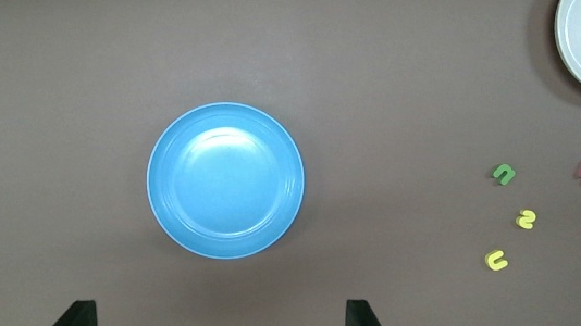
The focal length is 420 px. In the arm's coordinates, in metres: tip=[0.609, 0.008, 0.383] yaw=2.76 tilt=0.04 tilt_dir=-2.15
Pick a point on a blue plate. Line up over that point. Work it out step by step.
Blue plate: pixel (226, 180)
Going straight down, the gripper lands at: (239, 184)
Gap right in the image ≈ -0.016 m
Gap up in the image ≈ 0.004 m
Image right, in the arm's axes = (cos(yaw), sin(yaw)) = (cos(2.76), sin(2.76)) = (-0.928, 0.372)
Image up, in the arm's axes = (-sin(yaw), cos(yaw)) = (-0.372, -0.928)
Move = gap right × image right + gap up × image up = -0.016 × (-0.928, 0.372) + 0.004 × (-0.372, -0.928) = (0.013, -0.010) m
New position = tip + move = (0.609, 0.008) + (0.013, -0.010) = (0.622, -0.002) m
Length of the move = √(0.013² + (-0.010)²) = 0.016 m
Already lined up (within 0.02 m)? 0.016 < 0.02, so yes
